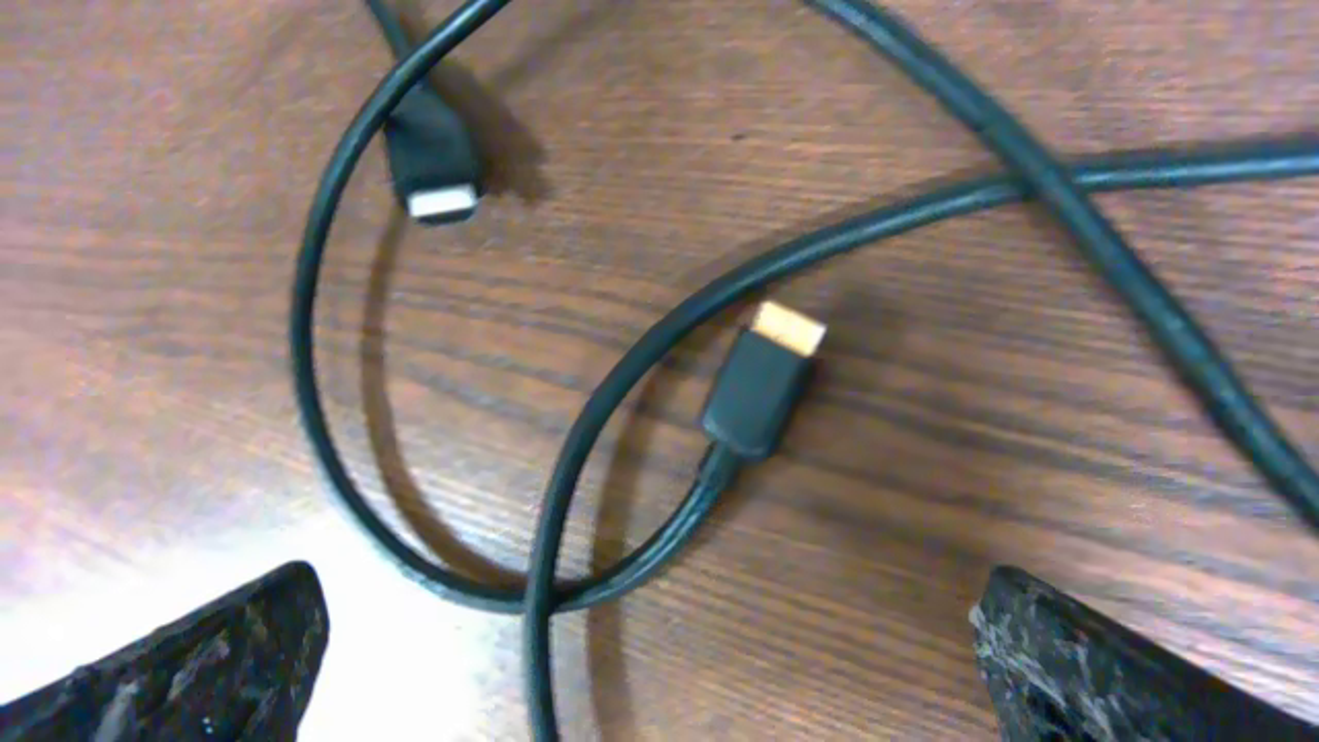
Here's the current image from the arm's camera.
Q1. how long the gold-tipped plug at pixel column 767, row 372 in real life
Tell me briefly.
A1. 0.028 metres end to end.

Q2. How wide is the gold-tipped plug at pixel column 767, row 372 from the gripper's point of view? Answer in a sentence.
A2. I'd put it at 0.015 metres.

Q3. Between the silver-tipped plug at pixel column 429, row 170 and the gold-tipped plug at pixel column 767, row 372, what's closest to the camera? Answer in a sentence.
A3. Pretty sure it's the gold-tipped plug.

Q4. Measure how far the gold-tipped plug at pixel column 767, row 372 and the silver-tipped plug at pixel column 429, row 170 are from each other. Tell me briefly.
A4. Looks like 0.092 metres.

